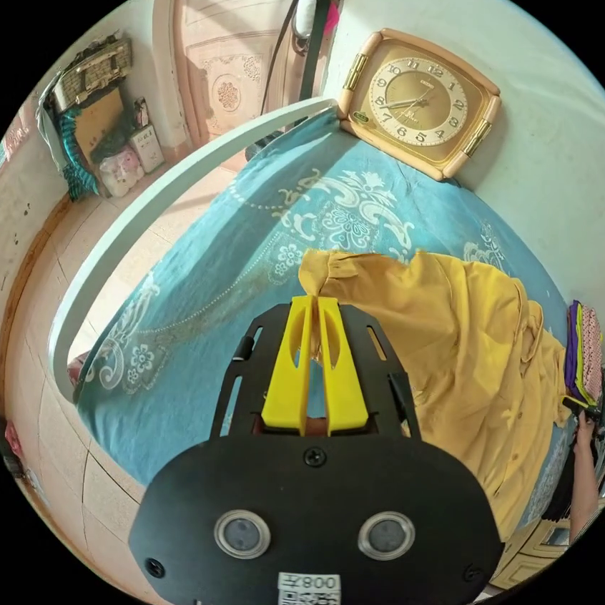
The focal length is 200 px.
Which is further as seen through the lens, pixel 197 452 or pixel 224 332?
pixel 224 332

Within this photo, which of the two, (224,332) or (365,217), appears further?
(365,217)

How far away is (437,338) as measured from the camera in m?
0.245

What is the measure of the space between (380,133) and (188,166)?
49.3 centimetres

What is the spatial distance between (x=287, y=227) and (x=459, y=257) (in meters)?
0.351

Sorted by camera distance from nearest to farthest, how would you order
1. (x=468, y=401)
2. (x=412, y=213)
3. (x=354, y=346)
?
(x=354, y=346), (x=468, y=401), (x=412, y=213)

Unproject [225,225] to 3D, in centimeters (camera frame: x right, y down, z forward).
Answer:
(-11.9, -11.7, 28.4)

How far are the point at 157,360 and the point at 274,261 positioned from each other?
208mm

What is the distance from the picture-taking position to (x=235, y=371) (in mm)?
77

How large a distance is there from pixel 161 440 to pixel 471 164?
3.022 feet

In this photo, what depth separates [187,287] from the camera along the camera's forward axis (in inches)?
9.82

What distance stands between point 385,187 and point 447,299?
0.878 ft

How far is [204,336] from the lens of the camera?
233mm

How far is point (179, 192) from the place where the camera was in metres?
0.212

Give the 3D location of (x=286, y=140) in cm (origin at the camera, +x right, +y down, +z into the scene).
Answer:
(-4.0, -35.3, 35.5)

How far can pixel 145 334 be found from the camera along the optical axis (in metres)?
0.220

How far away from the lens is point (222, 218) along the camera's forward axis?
287mm

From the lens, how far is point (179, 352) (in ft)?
0.729

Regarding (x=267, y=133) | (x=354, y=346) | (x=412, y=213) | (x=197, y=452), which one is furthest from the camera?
(x=412, y=213)

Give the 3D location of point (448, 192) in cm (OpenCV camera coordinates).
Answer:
(38.7, -29.7, 40.1)

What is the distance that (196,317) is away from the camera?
0.239 metres

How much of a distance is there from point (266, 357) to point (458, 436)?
304 millimetres

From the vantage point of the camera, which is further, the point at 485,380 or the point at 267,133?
the point at 267,133
